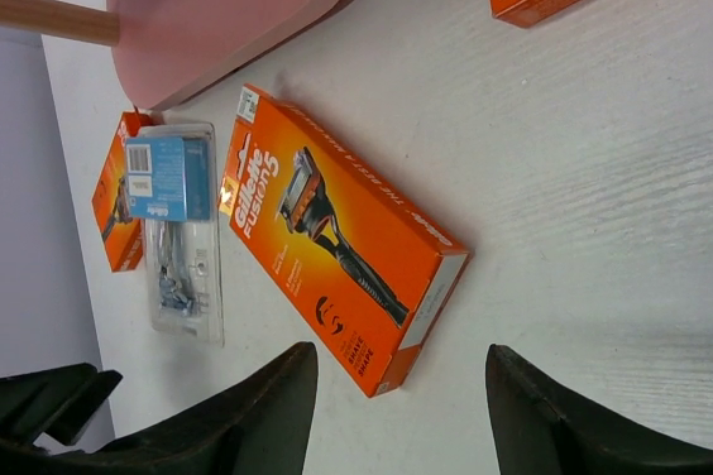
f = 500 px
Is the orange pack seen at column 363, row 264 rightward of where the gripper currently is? Nope
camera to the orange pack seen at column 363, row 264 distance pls I'd say 26 centimetres.
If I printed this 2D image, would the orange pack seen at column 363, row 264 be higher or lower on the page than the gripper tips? In the 2D image, the orange pack seen at column 363, row 264 appears higher than the gripper tips.
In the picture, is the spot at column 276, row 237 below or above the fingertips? The spot at column 276, row 237 appears above the fingertips in the picture.
